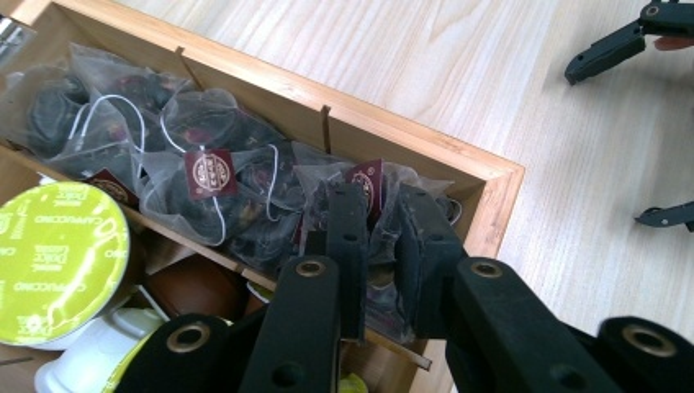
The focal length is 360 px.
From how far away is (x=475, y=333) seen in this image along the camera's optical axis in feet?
0.199

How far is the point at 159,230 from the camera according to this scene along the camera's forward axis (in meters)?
0.129

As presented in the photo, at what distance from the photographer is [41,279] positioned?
0.372 ft

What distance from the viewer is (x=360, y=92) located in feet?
0.764

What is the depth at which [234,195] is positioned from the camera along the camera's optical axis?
6.14 inches

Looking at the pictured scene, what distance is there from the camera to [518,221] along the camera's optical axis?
0.206 metres

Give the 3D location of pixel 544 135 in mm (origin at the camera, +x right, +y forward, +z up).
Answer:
(124, 223, 39)

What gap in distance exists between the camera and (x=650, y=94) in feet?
0.760

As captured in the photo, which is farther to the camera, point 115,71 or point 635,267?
point 635,267

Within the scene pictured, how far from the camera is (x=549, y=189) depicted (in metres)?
0.213

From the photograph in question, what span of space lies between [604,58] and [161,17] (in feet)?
0.961

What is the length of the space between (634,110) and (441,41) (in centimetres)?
13.2

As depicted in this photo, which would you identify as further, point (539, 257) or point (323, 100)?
point (539, 257)

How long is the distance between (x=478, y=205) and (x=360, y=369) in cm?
10.1

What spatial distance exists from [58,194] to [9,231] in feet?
0.060

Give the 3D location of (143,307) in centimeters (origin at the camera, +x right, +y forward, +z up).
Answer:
(-8.7, 15.1, -4.7)

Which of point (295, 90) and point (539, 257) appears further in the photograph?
point (539, 257)
